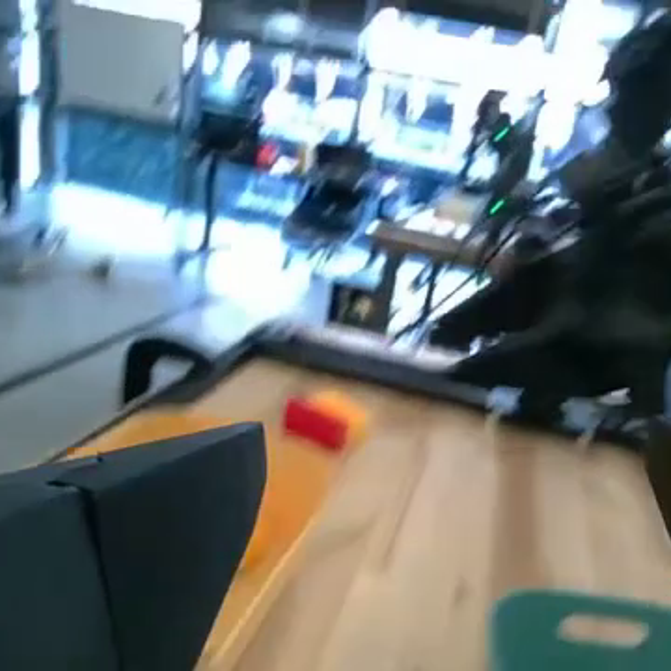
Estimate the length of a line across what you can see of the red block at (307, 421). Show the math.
Physical size ≈ 6.6 cm
Opposite edges: (285, 412), (345, 437)
Size in pixels = √((345 - 285)² + (437 - 412)²) = 65 px
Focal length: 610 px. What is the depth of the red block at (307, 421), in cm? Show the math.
Distance from the camera = focal length · physical size / size in pixels = 610 · 6.6 / 65 = 61.9 cm
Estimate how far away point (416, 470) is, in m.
0.580
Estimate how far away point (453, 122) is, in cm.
418.9
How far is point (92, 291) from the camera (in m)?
3.262
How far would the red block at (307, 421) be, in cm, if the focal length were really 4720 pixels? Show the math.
Distance from the camera = focal length · physical size / size in pixels = 4720 · 6.6 / 65 = 479.3 cm
